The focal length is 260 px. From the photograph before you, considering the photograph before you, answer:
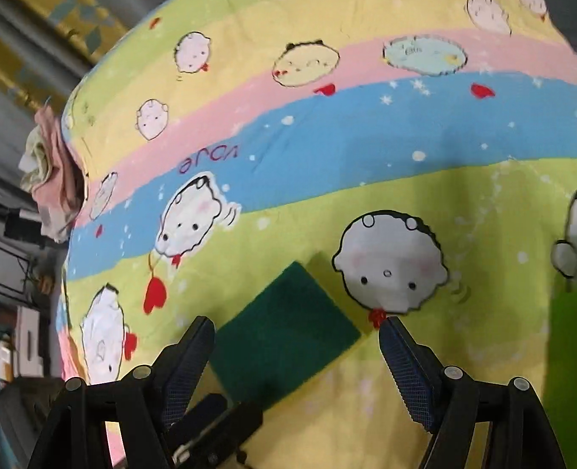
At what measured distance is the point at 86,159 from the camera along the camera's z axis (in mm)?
452

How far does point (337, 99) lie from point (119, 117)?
416 mm

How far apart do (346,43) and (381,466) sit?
0.437 metres

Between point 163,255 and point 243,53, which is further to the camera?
point 243,53

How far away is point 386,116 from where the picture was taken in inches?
7.95

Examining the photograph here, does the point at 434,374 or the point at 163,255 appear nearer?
the point at 434,374

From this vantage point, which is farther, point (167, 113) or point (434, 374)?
point (167, 113)

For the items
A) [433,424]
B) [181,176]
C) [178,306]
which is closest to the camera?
[433,424]

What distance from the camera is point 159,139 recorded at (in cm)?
38.5

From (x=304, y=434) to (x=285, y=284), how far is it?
0.339 ft

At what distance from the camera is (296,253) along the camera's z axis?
19.3cm

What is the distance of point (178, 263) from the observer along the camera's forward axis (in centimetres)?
24.6

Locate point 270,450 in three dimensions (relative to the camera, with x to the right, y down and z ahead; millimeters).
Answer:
(-14, 151, 138)

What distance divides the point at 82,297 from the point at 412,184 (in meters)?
0.486

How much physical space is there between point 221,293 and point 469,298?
18.3 centimetres

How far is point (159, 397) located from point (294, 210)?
0.168 meters

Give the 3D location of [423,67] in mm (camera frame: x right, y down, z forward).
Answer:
(139, -178, 206)

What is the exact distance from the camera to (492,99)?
0.528ft

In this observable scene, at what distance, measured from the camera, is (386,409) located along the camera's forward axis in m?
0.122

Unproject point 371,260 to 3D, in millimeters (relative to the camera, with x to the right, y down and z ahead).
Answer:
(54, 17, 164)

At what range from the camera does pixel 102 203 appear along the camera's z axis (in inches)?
16.10

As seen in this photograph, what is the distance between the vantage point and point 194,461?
0.257 feet

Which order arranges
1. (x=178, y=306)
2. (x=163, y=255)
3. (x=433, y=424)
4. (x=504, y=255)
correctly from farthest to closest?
(x=163, y=255) > (x=178, y=306) > (x=504, y=255) > (x=433, y=424)
